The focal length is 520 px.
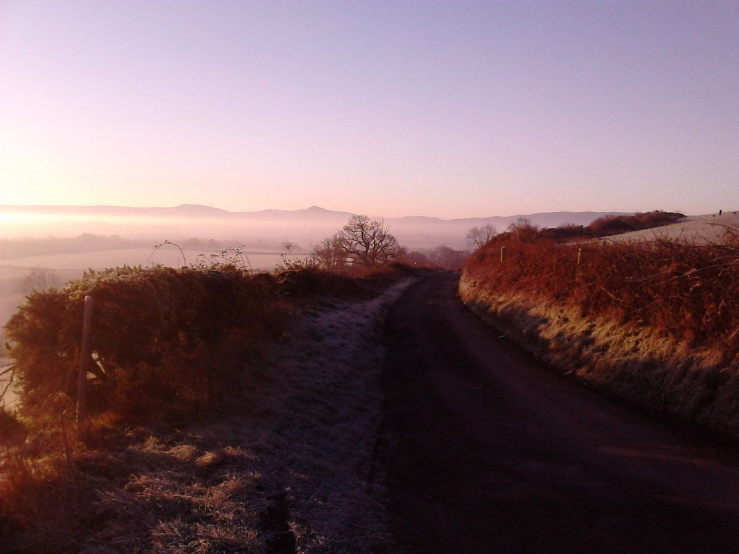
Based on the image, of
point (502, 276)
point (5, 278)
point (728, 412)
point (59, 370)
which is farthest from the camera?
point (502, 276)

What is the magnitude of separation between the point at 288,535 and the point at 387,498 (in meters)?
1.58

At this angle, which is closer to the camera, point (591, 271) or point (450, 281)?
point (591, 271)

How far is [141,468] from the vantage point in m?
5.58

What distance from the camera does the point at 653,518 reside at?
5559mm

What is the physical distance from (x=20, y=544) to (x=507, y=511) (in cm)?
466

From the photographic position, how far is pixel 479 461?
7.22 m

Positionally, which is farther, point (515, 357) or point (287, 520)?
point (515, 357)

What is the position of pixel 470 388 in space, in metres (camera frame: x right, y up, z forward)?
(2.21, -2.43, 11.23)

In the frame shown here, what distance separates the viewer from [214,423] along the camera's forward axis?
731 cm

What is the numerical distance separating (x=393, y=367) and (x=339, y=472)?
6.88 m

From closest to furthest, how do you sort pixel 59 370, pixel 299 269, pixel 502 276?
pixel 59 370 → pixel 299 269 → pixel 502 276

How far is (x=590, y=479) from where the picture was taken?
6.55 m

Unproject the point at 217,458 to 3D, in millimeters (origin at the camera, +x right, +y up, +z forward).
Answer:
(-1771, -2124, 6016)

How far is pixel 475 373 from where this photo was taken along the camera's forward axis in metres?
12.6

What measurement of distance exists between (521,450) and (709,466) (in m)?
2.41

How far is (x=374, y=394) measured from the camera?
1076cm

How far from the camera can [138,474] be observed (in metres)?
5.46

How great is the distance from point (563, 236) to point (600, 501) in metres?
40.2

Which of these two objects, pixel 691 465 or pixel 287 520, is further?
pixel 691 465

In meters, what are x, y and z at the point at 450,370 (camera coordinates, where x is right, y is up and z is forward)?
(2.05, -2.36, 13.04)

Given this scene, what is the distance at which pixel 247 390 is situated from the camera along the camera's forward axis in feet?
29.4

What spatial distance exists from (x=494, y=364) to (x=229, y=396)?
767 cm
